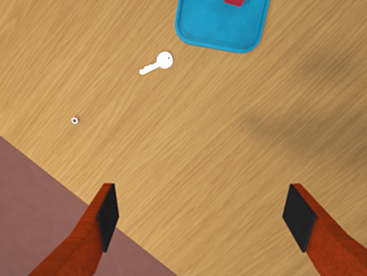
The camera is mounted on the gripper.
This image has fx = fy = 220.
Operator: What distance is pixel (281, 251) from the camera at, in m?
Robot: ~0.435 meters.
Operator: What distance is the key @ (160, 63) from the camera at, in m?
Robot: ~0.357 meters.
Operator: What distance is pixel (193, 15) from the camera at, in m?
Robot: ~0.342 meters.
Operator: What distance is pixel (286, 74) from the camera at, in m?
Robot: ~0.362 meters.
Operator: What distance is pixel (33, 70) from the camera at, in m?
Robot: ~0.366 meters.
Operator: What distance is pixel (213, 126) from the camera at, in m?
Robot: ~0.382 meters.
